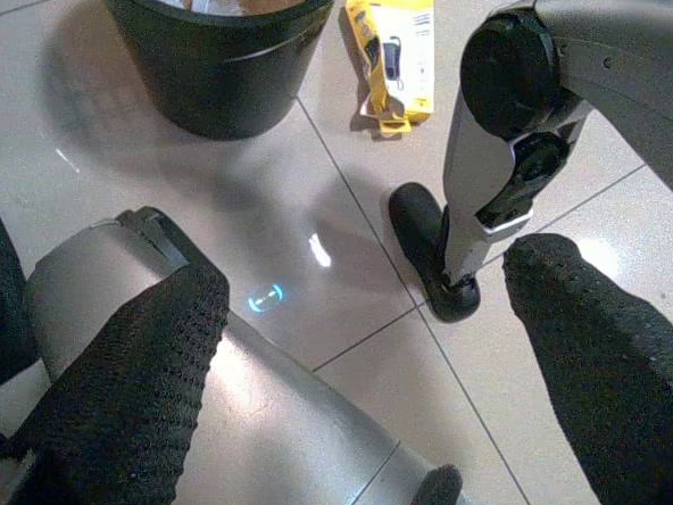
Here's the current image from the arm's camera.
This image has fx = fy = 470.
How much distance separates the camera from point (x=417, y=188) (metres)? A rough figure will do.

~0.64 metres

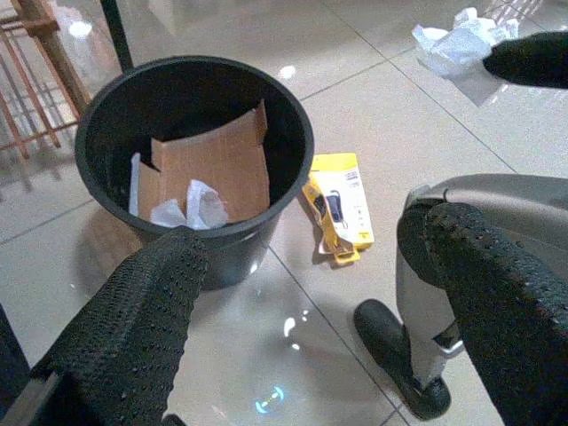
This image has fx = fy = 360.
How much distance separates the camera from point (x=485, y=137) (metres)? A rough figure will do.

~0.80 metres

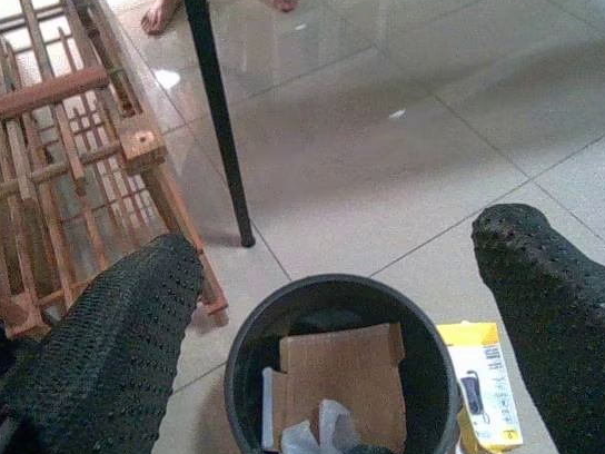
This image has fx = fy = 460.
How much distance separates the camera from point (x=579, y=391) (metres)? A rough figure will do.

~0.07 metres

